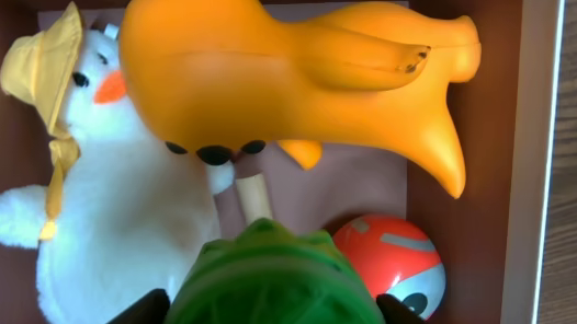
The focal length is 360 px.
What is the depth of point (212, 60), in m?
0.116
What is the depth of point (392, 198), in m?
0.207
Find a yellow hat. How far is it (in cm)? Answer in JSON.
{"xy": [38, 64], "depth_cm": 13.3}
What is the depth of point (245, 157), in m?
0.193
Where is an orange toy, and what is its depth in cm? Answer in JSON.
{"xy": [241, 77], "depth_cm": 11.8}
